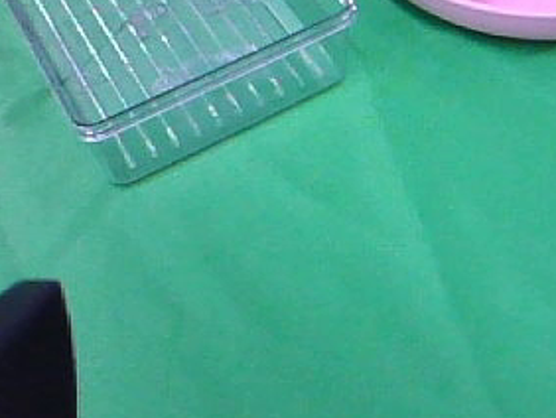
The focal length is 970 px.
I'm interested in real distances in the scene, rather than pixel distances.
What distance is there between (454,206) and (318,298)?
0.073 meters

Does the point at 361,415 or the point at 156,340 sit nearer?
the point at 361,415

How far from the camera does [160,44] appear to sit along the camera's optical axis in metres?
0.493

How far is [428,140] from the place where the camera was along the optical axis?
17.43 inches

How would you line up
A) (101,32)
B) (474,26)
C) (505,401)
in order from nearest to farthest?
(505,401), (474,26), (101,32)

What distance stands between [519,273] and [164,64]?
0.664 ft

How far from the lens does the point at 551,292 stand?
1.297ft

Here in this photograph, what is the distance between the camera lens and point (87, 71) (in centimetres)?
48.7

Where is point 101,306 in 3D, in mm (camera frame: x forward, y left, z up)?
(416, 71, -39)

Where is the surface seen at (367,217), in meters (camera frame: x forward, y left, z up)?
(0.424, -0.039, -0.004)

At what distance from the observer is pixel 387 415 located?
14.81 inches

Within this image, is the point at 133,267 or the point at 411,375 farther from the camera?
the point at 133,267

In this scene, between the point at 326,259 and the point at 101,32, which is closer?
the point at 326,259

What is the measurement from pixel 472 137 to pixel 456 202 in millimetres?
37

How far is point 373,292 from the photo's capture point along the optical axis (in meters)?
0.405

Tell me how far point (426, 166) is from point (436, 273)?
54 millimetres

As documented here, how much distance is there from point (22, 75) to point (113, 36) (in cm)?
4.8

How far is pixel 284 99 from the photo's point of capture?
45.4cm

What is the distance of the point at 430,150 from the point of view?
1.443 feet

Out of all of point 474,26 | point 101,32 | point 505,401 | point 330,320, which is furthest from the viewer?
point 101,32

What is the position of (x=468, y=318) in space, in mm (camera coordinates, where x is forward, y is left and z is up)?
(393, -76, -44)

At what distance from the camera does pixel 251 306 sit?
0.408 m

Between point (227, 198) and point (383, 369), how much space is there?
10.6 cm
